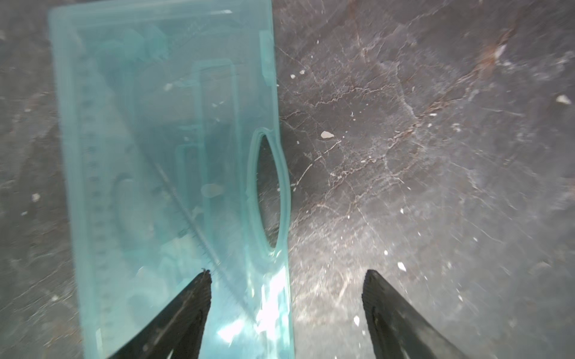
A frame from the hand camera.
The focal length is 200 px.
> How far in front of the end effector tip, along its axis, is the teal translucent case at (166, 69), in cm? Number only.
10.3
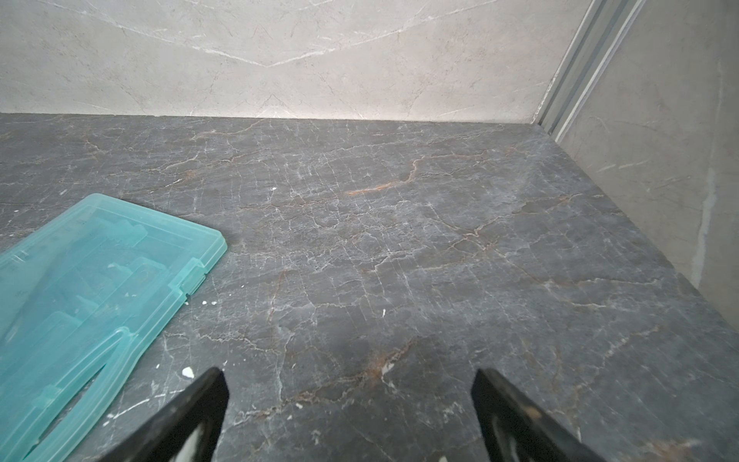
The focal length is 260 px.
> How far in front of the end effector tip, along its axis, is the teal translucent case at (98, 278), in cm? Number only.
10.6
